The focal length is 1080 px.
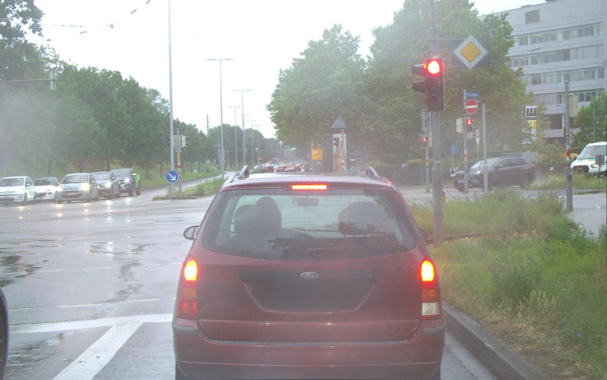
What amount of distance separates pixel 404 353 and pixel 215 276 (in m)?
1.14

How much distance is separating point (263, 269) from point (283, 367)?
55 cm

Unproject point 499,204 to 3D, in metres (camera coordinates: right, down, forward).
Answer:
(4.08, 0.36, 22.32)

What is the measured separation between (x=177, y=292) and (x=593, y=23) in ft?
10.6

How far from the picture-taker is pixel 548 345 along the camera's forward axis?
27.6ft

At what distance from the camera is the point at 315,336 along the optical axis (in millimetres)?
6078

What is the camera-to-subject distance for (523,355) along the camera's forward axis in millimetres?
8103

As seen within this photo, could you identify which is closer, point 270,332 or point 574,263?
point 270,332

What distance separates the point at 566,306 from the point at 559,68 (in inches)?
102

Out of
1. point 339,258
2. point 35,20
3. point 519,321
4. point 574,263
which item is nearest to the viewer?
point 339,258

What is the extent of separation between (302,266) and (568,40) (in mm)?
2454

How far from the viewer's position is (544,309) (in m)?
9.35

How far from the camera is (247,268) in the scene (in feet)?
20.0

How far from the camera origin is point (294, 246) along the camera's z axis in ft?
20.2

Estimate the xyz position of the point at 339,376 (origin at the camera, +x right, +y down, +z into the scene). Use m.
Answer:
(0.21, 1.04, 5.97)

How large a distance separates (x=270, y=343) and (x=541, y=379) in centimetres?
209

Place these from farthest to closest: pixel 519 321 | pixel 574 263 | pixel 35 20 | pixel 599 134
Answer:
pixel 35 20, pixel 574 263, pixel 519 321, pixel 599 134

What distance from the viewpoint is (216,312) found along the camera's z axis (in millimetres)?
6138

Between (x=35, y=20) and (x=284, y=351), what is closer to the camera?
(x=284, y=351)

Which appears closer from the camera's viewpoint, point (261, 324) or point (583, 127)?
point (261, 324)

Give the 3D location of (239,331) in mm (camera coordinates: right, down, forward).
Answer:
(-348, 814, 6114)

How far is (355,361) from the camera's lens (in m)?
6.00

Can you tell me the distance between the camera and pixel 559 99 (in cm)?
713
